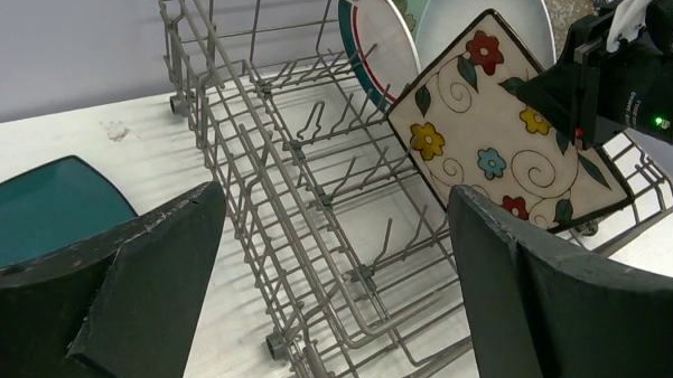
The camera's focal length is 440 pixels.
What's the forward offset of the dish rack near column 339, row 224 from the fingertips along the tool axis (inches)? 7.5 inches
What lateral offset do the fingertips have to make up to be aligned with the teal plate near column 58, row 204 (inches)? left by 12.2 inches
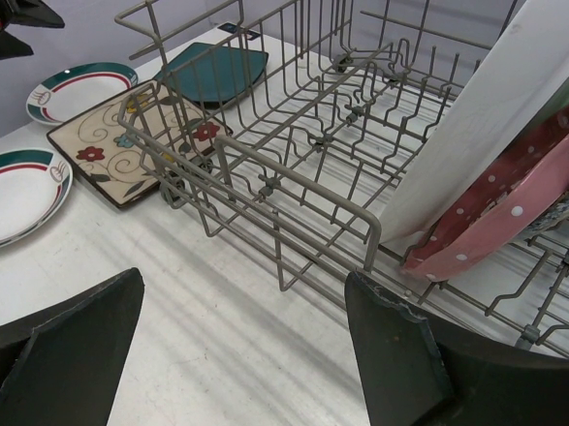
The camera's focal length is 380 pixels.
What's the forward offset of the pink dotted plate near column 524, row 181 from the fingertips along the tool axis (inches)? 3.9 inches
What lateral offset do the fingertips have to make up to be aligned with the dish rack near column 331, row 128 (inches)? right by 4.2 inches
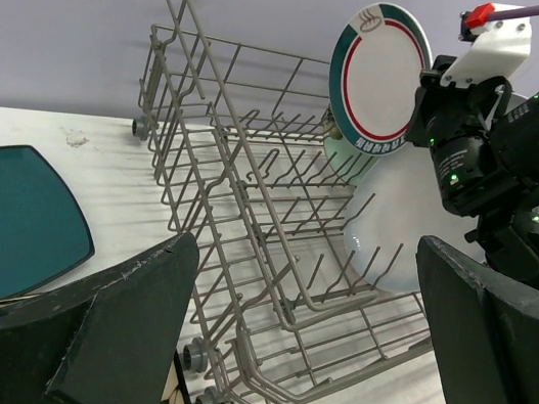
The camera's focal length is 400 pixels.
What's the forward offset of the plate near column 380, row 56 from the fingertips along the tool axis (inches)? 15.6 inches
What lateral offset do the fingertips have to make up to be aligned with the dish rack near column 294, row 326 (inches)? left by 0.5 inches
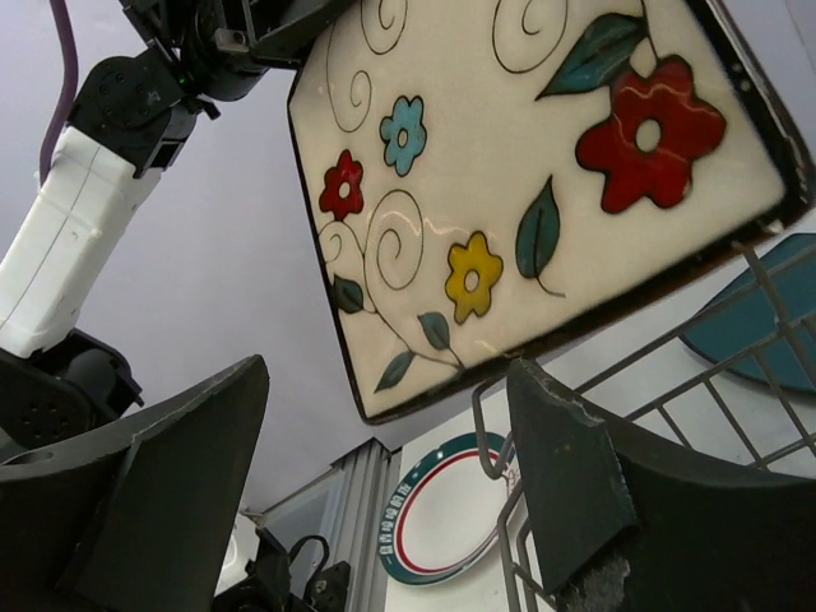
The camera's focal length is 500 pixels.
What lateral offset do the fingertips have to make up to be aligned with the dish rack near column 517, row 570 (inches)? right by 2.6 inches
